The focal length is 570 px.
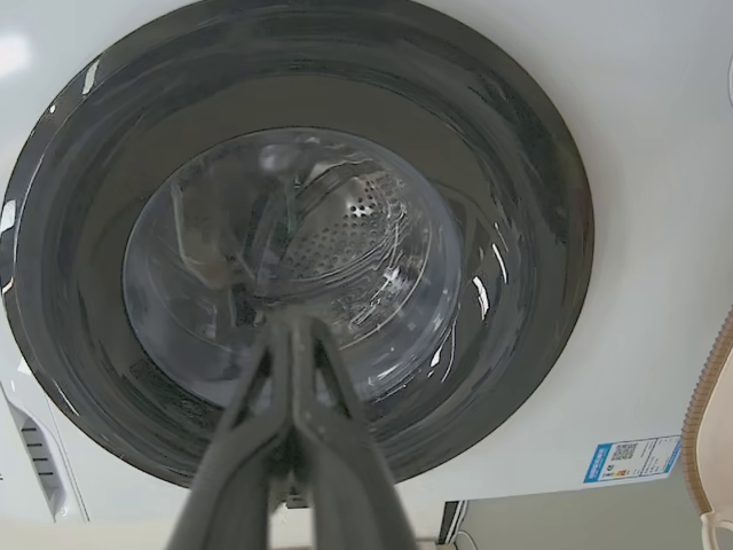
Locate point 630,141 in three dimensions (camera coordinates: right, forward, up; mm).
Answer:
(224, 518, 114)

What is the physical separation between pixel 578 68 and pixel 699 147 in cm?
14.7

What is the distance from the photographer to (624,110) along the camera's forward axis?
50.2 cm

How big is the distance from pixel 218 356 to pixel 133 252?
153 millimetres

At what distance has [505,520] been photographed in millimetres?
1440

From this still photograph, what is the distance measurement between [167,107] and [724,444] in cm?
56.4

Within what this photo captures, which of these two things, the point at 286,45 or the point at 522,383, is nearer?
the point at 286,45

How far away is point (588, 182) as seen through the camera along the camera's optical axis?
50.5cm

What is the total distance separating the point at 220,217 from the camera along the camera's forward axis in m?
0.510

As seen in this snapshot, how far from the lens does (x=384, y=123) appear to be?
453 millimetres

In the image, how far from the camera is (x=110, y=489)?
0.609m

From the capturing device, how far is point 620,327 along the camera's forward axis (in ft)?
2.040

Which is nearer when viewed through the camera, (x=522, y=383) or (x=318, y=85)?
(x=318, y=85)

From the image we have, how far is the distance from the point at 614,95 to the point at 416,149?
0.556 ft

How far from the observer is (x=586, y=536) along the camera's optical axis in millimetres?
1055

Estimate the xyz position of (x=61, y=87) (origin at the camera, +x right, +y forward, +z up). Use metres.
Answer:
(-0.230, 0.401, 0.143)

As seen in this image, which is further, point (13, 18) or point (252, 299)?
point (252, 299)

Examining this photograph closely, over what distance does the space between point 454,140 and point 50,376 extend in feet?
1.348

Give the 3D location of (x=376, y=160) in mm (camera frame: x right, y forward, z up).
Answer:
(7, 503, 100)

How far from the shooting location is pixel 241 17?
0.383 m

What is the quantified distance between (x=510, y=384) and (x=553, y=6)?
34.2cm
